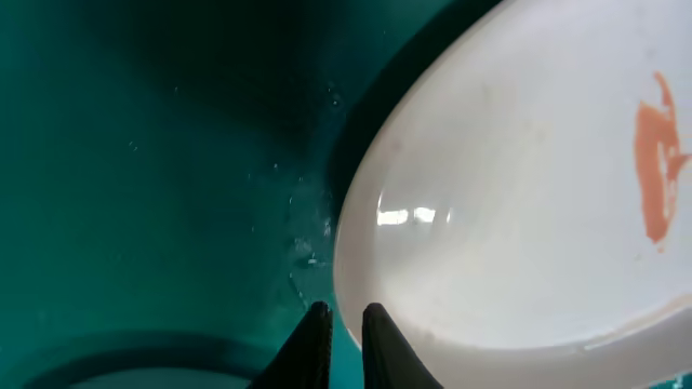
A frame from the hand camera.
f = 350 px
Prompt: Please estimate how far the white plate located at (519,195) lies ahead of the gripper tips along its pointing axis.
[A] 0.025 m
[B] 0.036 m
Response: B

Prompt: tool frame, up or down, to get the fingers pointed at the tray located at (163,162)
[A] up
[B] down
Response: A

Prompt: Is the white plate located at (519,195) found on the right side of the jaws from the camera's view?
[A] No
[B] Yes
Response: B

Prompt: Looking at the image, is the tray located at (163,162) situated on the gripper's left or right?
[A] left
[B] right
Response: A

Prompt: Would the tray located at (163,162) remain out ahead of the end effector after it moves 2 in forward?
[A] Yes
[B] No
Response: B

